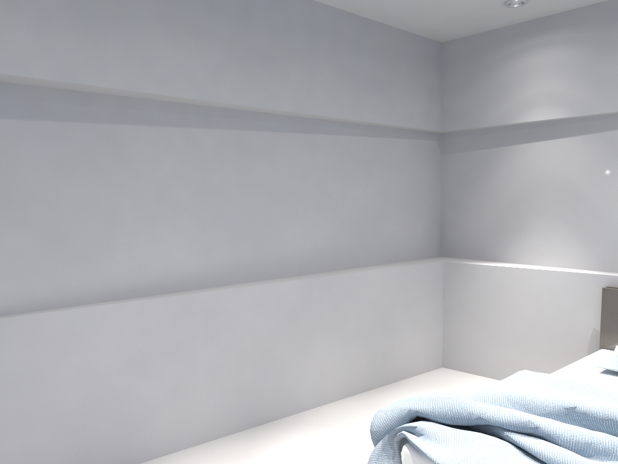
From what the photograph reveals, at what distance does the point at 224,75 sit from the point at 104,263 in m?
1.26

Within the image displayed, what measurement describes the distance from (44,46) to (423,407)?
2339mm

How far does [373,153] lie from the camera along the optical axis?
4.18 metres

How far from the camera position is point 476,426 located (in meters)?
2.26

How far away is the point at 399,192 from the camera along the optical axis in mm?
4410

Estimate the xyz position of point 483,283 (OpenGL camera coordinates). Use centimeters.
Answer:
(138, -41, -424)

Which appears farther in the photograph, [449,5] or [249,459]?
[449,5]

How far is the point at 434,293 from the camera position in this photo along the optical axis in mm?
4414

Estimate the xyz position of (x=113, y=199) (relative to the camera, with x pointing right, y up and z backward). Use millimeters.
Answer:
(-1048, 173, -2864)

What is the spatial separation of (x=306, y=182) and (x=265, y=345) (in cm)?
115

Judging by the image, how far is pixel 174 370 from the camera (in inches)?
119

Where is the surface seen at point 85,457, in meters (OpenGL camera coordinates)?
(-1.15, -1.16, -2.75)

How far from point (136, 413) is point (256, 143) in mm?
1755

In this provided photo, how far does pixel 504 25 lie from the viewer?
162 inches

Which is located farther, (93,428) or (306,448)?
(306,448)

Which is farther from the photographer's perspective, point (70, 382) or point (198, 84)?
point (198, 84)

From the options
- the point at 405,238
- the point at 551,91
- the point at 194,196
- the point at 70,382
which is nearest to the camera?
the point at 70,382

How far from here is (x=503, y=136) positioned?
14.1 feet

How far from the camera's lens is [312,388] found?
367 centimetres

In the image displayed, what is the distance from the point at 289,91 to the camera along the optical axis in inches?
136

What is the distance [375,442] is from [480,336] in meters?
2.18

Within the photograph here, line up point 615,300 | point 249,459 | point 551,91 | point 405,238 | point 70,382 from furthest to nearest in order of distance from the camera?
1. point 405,238
2. point 551,91
3. point 615,300
4. point 249,459
5. point 70,382

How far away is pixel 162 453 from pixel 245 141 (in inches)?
75.3
